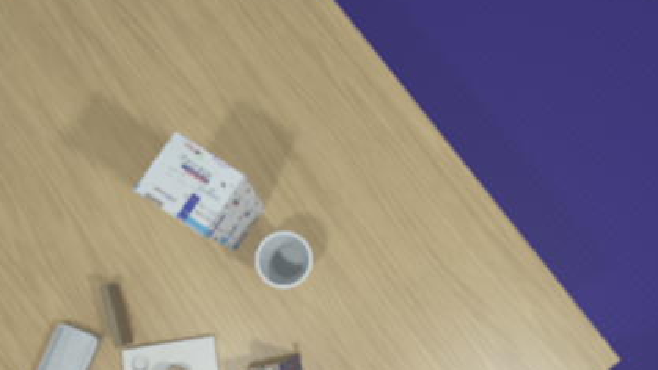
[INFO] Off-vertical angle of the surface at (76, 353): 90 deg
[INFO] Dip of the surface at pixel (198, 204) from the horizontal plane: 0 deg
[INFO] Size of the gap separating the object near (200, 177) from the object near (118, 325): 13cm
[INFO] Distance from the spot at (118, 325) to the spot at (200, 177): 28cm
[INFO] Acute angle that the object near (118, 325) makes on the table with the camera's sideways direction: 72 deg
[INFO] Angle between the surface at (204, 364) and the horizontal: 0 deg
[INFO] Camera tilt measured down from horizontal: 79 deg
